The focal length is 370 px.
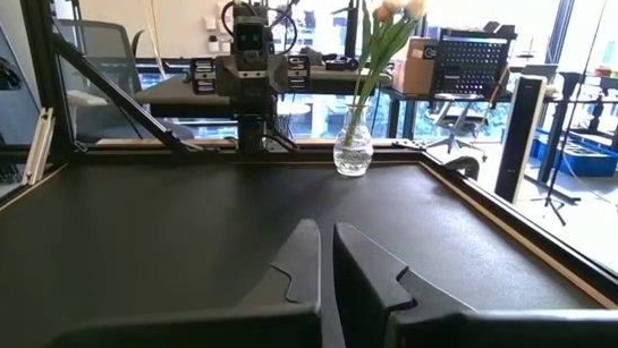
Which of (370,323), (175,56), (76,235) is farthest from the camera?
(175,56)

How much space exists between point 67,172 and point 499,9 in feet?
12.93

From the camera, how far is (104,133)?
198.3 cm

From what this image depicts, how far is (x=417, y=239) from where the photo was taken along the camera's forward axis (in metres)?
0.48

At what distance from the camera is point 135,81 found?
2.63 meters

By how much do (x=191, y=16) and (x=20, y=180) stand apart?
9.337 feet

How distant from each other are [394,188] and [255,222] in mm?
267

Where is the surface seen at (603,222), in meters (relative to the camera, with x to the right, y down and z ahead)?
(2.054, 0.341, 2.568)

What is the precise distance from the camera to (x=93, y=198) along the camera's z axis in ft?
1.81

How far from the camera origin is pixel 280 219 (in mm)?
517

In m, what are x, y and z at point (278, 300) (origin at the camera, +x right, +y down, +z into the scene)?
(-0.005, 0.021, 0.061)

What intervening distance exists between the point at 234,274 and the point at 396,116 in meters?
2.58

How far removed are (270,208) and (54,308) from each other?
0.29 m

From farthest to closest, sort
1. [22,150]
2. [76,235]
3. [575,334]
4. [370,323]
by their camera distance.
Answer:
[22,150] > [76,235] > [370,323] > [575,334]

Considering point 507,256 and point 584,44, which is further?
point 584,44

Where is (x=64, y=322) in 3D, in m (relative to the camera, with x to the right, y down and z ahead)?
(-0.214, 0.130, 0.316)

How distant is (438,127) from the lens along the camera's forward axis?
355.9 cm

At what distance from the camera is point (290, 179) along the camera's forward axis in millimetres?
668

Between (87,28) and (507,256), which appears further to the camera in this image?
(87,28)

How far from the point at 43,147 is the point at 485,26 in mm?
2368

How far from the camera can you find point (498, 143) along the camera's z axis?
3561mm

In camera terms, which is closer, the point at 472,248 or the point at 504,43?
the point at 472,248

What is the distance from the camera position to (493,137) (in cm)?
357.1
